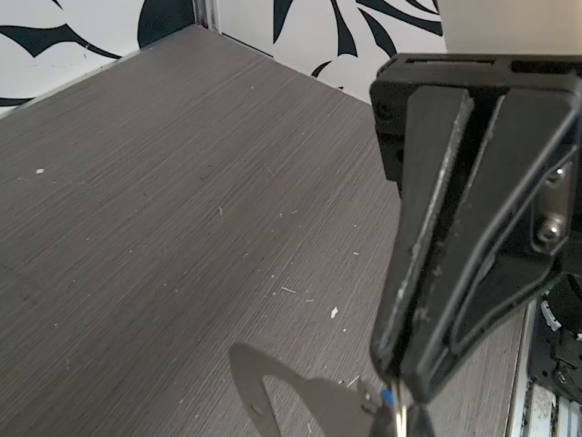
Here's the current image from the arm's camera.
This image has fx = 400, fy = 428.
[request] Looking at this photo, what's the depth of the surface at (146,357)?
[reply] It's 427 mm away.
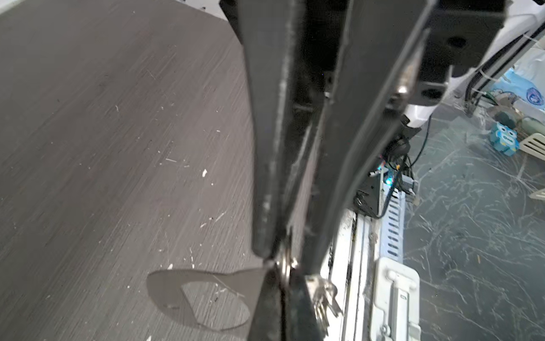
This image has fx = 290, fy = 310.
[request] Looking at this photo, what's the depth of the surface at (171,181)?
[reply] It's 452 mm away.
